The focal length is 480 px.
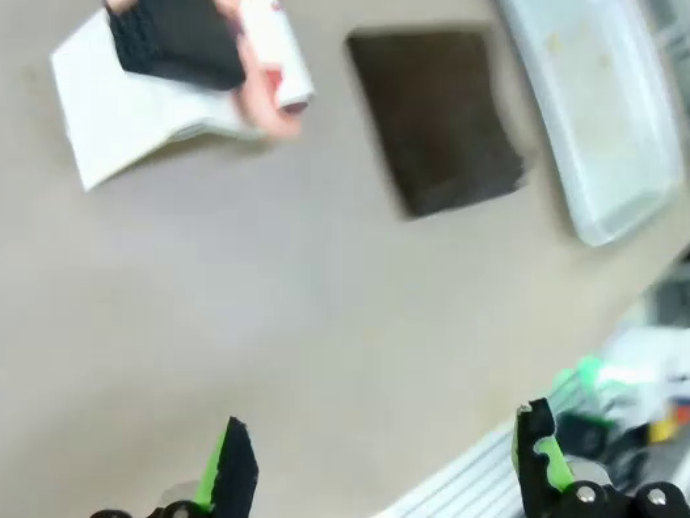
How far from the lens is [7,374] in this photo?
0.25 metres

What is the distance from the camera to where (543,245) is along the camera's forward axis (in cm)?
48.3

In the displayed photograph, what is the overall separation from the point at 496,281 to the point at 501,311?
0.101 ft

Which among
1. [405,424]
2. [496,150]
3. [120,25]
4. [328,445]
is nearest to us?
[120,25]

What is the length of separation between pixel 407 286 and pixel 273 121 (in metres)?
0.19

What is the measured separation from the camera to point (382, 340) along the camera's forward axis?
1.269ft

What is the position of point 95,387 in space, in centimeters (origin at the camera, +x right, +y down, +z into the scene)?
(-16.9, 8.6, 28.2)

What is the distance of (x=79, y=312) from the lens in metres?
0.28

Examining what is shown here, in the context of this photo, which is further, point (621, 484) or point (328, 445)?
point (621, 484)

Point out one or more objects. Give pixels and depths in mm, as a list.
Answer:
- roller (184,29): 190 mm

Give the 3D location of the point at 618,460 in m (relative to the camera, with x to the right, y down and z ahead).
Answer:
(0.538, 0.393, 0.766)

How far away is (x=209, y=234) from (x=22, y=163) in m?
0.14

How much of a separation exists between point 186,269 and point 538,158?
38.1 centimetres

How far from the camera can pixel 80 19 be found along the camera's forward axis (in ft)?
0.92

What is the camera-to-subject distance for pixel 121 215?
0.30 metres

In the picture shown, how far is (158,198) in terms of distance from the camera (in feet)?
1.01

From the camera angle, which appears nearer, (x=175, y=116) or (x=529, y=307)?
(x=175, y=116)

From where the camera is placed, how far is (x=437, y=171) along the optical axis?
0.41m
